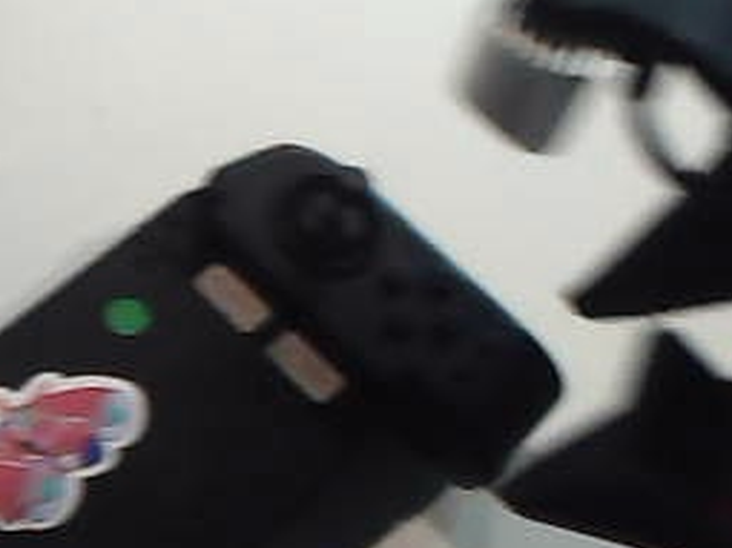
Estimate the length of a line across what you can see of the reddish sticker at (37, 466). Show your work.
Physical span: about 3.4 cm
Endpoints: (37, 377), (37, 529)
Apparent span = 529 - 377 = 152 px
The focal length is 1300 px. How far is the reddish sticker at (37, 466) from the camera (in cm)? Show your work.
Distance = focal length * physical span / apparent span = 1300 * 3.4 / 152 = 29.1 cm
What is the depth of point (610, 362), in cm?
39.4
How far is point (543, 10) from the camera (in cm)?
22.3
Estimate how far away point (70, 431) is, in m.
0.290
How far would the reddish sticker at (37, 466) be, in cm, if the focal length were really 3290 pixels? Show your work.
Distance = focal length * physical span / apparent span = 3290 * 3.4 / 152 = 73.6 cm
